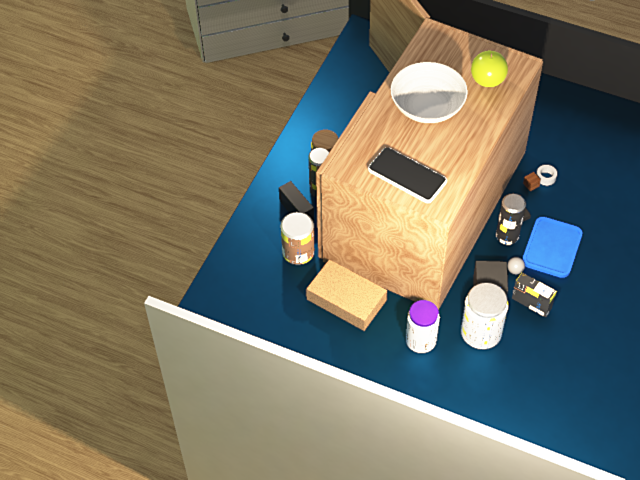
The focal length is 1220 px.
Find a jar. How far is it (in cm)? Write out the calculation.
Location: (422, 326)
Endpoints: (407, 324), (437, 328)
Size in pixels = √((437 − 407)² + (328 − 324)²) = 30 px
Actual size ≈ 6.6 cm
Depth = focal length × actual size / size in pixels = 1220 × 6.6 / 30 = 268.4 cm
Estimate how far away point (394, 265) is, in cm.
268.3
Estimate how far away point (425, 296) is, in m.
2.718
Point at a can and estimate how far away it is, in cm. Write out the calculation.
Location: (297, 238)
Endpoints: (297, 212), (297, 263)
Size in pixels = 263 − 212 = 51 px
Actual size ≈ 12.1 cm
Depth = focal length × actual size / size in pixels = 1220 × 12.1 / 51 = 289.5 cm
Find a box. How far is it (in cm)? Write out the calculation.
Location: (346, 294)
Endpoints: (315, 277), (377, 311)
Size in pixels = √((377 − 315)² + (311 − 277)²) = 71 px
Actual size ≈ 16.0 cm
Depth = focal length × actual size / size in pixels = 1220 × 16.0 / 71 = 274.9 cm
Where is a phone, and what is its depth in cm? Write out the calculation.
Location: (407, 174)
Endpoints: (376, 158), (439, 191)
Size in pixels = √((439 − 376)² + (191 − 158)²) = 71 px
Actual size ≈ 15.5 cm
Depth = focal length × actual size / size in pixels = 1220 × 15.5 / 71 = 266.3 cm
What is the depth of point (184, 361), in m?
2.736
